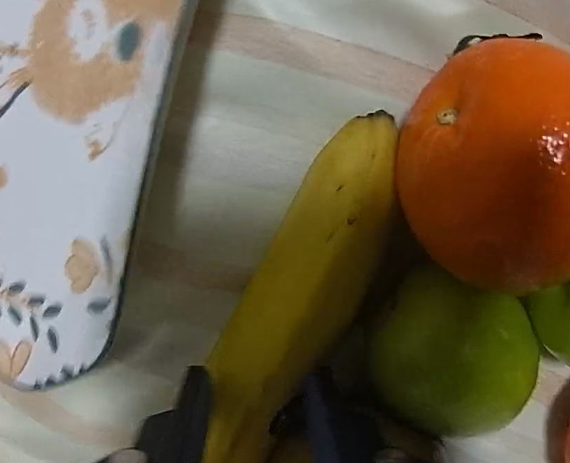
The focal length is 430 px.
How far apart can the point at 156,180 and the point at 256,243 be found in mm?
39

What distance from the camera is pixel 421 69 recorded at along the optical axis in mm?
111

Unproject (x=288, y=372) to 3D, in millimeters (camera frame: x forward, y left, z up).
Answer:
(100, -1, -34)

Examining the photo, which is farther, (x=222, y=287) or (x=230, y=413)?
(x=222, y=287)

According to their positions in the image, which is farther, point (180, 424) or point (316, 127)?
point (316, 127)

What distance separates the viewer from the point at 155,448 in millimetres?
76

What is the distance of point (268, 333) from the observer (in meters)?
0.099

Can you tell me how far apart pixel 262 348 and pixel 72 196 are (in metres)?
0.095

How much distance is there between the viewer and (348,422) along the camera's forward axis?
8.6 cm

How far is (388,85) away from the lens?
0.115 meters

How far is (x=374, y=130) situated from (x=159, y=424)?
84mm

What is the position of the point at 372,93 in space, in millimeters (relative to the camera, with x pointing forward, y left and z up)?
(117, -26, 40)

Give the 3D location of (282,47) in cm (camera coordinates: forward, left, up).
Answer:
(12.1, 0.0, 5.6)

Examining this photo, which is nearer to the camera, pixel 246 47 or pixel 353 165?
pixel 353 165

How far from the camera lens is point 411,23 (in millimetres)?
108

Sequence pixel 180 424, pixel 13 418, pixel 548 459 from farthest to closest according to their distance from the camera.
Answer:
pixel 13 418 > pixel 548 459 > pixel 180 424

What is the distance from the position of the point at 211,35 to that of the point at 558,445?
182mm

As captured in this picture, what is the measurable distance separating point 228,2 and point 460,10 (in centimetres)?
6.9

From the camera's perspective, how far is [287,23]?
119 millimetres

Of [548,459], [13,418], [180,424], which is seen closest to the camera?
[180,424]

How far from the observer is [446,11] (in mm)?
104

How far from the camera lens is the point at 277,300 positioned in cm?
9.9

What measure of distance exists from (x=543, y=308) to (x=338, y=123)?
0.078 m
